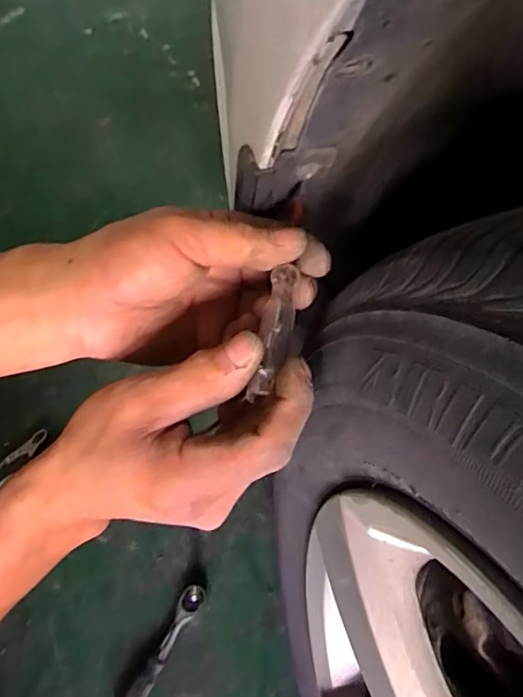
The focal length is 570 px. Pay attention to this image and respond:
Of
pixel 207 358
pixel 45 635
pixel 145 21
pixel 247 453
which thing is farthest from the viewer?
pixel 145 21

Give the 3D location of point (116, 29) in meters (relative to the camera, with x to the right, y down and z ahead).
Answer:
(-0.310, -0.667, 1.271)

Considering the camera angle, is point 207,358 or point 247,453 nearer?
point 247,453

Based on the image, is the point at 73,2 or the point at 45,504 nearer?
the point at 45,504

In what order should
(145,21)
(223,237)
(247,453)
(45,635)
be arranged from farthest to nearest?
(145,21), (45,635), (223,237), (247,453)

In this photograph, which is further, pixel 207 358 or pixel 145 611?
pixel 145 611

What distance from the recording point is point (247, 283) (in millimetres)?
332

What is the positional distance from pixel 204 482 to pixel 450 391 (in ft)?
0.365

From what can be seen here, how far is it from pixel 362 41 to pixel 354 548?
22.2 cm

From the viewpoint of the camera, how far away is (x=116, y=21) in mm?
1283

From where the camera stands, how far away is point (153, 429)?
0.811ft

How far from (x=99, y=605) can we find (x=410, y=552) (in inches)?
16.93

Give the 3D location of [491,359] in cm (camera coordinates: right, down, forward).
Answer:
(6.0, 0.4, 15.3)

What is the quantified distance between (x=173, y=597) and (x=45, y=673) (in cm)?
14.7

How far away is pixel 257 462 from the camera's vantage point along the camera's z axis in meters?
0.234

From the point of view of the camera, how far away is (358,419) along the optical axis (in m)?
0.238

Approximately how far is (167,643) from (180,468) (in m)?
0.415

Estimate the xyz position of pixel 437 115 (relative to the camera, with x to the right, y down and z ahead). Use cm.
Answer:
(9.3, -12.2, 32.3)

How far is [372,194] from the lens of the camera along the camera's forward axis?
378 mm

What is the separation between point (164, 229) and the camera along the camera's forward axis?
0.910 ft

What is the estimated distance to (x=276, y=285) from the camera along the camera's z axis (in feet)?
0.947

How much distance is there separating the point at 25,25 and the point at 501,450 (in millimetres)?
1432

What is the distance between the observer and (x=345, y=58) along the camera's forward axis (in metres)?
0.227
